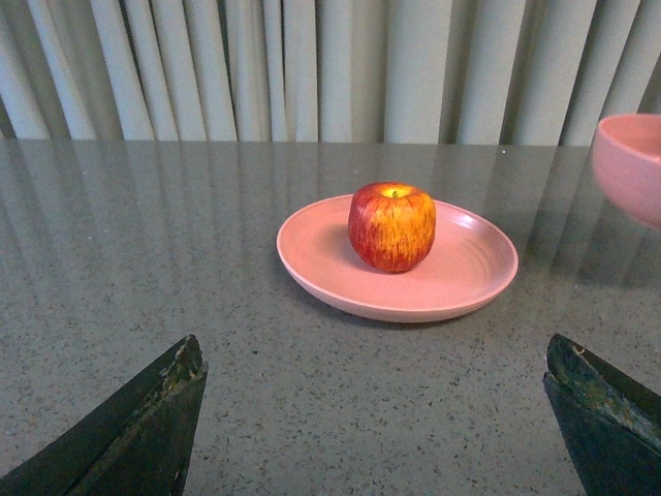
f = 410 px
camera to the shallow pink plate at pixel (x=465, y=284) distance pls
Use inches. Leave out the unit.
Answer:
12.9
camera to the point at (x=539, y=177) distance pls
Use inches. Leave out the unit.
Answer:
22.9
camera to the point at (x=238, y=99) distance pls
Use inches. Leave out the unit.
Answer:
26.9
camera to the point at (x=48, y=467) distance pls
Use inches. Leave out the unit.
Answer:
2.4
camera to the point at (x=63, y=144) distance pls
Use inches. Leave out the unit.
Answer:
26.4
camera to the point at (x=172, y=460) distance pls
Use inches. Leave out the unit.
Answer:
3.3
